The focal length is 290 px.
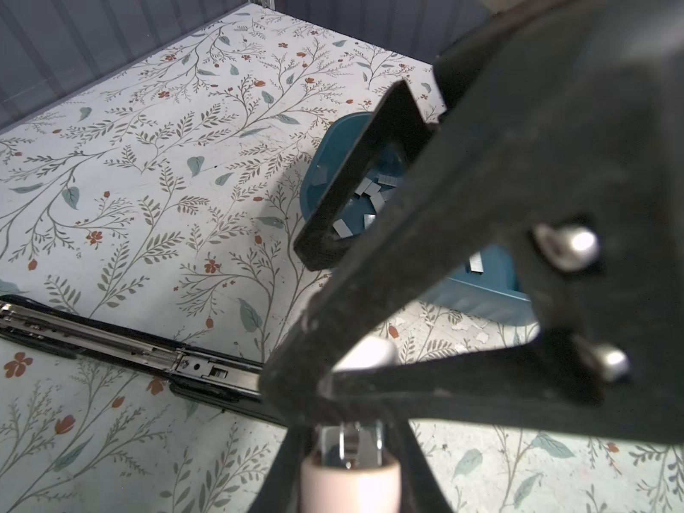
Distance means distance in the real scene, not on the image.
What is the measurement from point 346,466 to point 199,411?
0.180 m

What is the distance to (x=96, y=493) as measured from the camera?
179 mm

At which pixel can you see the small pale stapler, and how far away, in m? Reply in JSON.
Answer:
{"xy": [349, 484], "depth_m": 0.061}

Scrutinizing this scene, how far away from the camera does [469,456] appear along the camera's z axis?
0.665 ft

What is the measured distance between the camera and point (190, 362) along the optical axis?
0.198m

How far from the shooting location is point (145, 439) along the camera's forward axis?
19.5cm

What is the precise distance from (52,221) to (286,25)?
47.4 cm

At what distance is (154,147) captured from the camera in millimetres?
339

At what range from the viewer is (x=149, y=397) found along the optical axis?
0.683 ft

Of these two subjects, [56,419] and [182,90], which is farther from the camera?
[182,90]

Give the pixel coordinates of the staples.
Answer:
(364, 196)

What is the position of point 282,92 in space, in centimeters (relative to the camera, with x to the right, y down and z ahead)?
(-8.6, -22.1, 41.8)

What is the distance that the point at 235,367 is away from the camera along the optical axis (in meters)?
0.197

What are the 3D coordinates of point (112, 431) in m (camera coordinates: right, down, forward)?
(-0.154, 0.110, 0.196)

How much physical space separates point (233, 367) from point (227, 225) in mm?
142

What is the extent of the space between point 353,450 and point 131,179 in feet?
1.151

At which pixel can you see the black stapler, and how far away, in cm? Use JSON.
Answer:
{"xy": [113, 342], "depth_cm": 20.0}

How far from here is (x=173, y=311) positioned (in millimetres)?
242

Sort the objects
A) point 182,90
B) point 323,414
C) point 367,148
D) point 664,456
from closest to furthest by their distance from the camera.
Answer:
point 323,414, point 367,148, point 664,456, point 182,90

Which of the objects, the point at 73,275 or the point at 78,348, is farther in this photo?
the point at 73,275
